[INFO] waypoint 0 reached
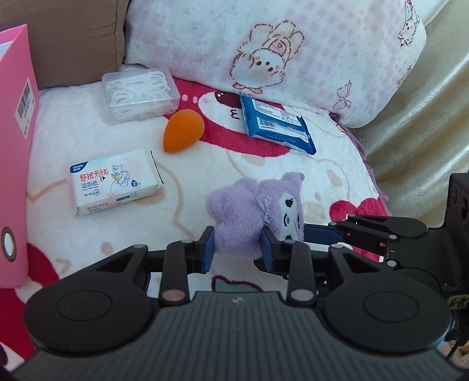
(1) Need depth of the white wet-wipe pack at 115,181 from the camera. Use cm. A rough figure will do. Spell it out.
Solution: seventeen centimetres
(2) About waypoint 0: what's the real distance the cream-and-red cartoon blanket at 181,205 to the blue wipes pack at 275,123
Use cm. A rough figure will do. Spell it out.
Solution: eighteen centimetres
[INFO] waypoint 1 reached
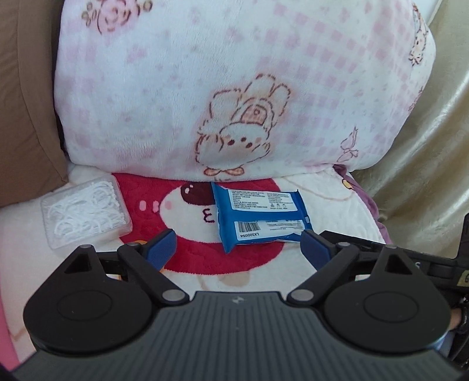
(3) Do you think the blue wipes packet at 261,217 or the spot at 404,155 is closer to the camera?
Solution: the blue wipes packet at 261,217
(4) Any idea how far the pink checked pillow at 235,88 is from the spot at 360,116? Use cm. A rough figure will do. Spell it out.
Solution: twenty-two centimetres
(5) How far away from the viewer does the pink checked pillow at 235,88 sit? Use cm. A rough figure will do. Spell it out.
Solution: nineteen centimetres
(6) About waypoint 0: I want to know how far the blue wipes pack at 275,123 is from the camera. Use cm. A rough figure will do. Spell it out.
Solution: thirty-one centimetres
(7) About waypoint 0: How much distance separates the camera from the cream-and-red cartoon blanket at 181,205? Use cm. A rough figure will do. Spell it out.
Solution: twenty-one centimetres
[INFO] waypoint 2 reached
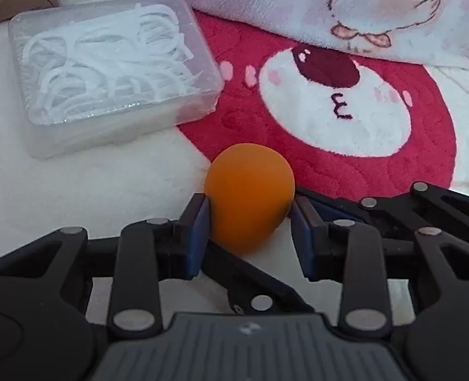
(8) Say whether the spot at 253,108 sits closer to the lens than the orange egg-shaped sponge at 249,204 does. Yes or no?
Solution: no
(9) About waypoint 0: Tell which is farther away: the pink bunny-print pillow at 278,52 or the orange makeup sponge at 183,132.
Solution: the pink bunny-print pillow
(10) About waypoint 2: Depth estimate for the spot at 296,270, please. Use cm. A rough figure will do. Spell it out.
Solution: eighteen centimetres
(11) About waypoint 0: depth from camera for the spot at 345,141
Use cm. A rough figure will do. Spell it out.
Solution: forty-one centimetres
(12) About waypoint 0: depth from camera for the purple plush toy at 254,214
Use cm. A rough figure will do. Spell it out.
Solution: fifteen centimetres
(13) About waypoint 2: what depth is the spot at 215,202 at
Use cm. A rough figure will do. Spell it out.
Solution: fifteen centimetres
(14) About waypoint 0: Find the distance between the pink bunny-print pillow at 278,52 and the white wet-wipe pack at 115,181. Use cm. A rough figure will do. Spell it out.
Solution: twenty-eight centimetres
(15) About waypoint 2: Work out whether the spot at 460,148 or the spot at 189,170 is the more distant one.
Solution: the spot at 460,148
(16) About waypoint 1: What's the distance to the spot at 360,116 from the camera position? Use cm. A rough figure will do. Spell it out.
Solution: thirty centimetres
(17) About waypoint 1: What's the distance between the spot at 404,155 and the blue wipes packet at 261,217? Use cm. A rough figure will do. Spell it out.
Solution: fifty-five centimetres
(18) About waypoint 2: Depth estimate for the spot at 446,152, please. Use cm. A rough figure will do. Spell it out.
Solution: twenty-five centimetres
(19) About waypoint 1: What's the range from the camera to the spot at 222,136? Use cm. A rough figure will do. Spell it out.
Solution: twenty-three centimetres
